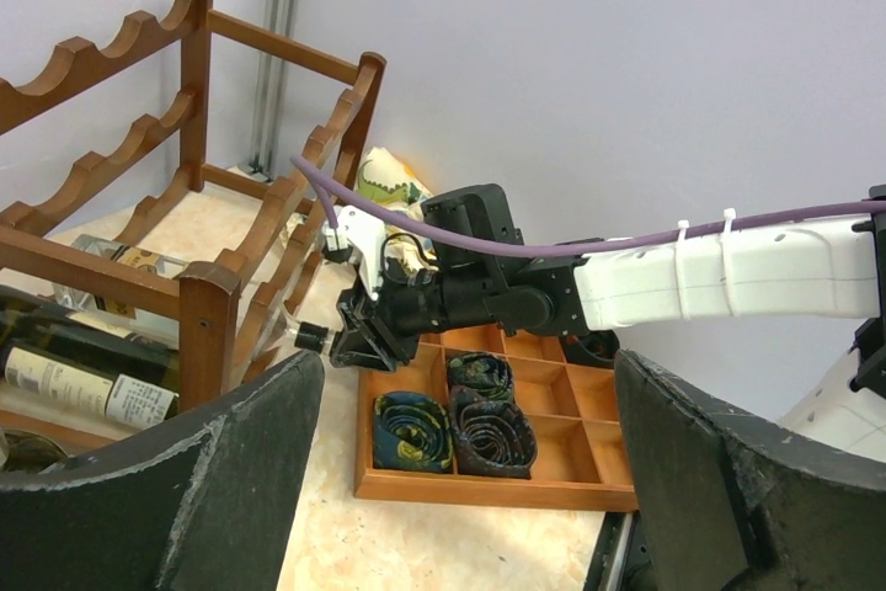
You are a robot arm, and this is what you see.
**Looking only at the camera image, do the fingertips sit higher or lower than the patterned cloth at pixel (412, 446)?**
higher

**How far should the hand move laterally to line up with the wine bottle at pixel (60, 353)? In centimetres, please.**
33.8 cm left

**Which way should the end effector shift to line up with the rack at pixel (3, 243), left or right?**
left

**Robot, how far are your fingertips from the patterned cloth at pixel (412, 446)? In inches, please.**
15.8 in

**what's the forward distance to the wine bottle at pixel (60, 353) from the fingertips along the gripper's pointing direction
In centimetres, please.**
16.3 cm

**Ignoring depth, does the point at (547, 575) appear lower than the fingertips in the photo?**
yep

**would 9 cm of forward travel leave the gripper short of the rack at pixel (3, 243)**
yep

